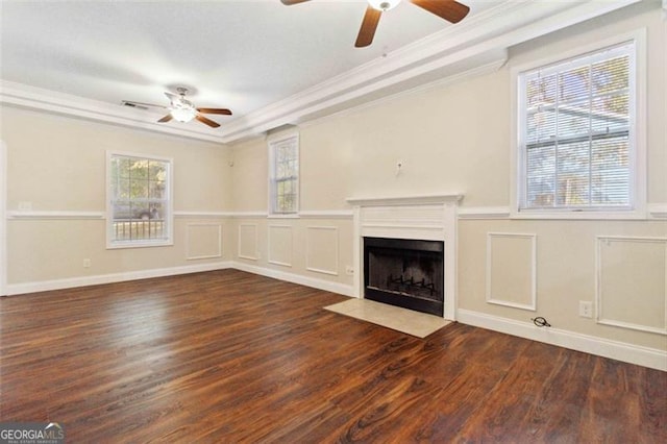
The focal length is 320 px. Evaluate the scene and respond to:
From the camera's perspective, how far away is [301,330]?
3.10m

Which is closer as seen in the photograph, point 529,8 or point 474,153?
point 529,8

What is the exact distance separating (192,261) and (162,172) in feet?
5.85

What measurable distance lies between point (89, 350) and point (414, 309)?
315 centimetres

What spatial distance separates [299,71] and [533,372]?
3.84 m

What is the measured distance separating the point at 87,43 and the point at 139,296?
10.1 feet

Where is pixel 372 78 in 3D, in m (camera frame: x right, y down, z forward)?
(0.46, -1.68, 3.74)

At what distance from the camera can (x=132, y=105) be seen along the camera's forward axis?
5.01 meters

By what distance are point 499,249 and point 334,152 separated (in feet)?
8.54

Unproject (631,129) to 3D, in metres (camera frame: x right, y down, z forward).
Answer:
(2.29, -0.71, 2.45)

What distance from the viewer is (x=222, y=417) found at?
1764 mm

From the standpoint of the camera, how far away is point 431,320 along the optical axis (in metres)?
3.38

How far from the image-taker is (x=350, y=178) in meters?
4.49

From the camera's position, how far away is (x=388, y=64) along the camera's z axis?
3.55 meters

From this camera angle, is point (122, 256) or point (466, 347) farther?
point (122, 256)

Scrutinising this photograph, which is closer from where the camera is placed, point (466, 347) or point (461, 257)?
point (466, 347)

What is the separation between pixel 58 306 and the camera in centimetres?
386

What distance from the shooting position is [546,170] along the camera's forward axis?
9.51 feet

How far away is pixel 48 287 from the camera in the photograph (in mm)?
4727

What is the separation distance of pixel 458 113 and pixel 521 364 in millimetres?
2443

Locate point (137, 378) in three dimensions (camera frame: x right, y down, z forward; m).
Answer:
(-1.34, 1.07, 2.17)

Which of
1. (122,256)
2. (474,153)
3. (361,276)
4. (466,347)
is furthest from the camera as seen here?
(122,256)

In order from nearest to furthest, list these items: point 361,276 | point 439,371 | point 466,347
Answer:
point 439,371 < point 466,347 < point 361,276
